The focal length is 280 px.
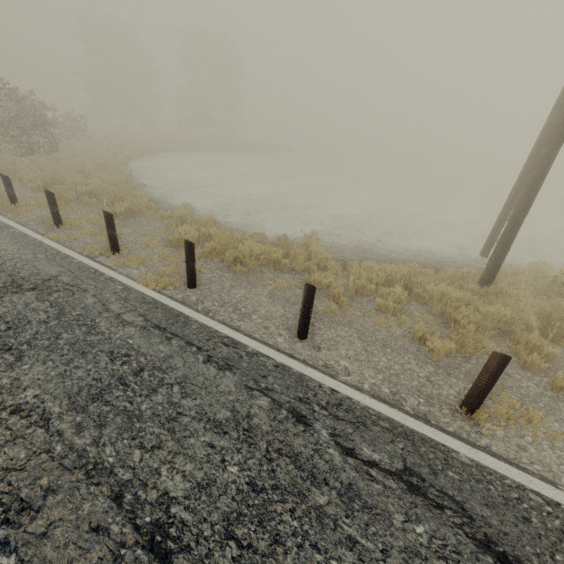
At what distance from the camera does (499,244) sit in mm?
6617

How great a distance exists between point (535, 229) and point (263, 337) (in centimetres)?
1792

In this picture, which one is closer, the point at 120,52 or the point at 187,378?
the point at 187,378

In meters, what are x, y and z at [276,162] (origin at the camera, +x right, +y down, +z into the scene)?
(-0.63, -13.07, 30.88)

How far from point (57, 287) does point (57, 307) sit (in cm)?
69

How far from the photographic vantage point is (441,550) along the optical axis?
2277mm

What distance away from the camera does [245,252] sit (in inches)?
258

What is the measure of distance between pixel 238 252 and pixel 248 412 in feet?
14.2

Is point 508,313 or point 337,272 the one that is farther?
point 337,272

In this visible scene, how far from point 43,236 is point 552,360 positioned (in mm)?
11104

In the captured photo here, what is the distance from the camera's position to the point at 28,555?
198 centimetres

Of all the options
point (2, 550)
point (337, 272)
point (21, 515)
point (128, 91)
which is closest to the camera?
point (2, 550)

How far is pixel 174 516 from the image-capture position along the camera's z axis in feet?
7.43

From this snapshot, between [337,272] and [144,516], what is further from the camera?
[337,272]

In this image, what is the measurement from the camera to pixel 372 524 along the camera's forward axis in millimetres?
2377

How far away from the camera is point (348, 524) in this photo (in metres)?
2.36

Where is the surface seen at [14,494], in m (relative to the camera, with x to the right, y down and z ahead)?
(-2.16, 1.72, 2.28)

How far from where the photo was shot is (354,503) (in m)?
2.50

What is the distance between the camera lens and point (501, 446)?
333cm

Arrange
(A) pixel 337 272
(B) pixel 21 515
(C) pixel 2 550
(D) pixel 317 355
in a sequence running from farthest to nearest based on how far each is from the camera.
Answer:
1. (A) pixel 337 272
2. (D) pixel 317 355
3. (B) pixel 21 515
4. (C) pixel 2 550

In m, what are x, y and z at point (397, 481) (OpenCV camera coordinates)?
(1.12, 1.92, 2.72)
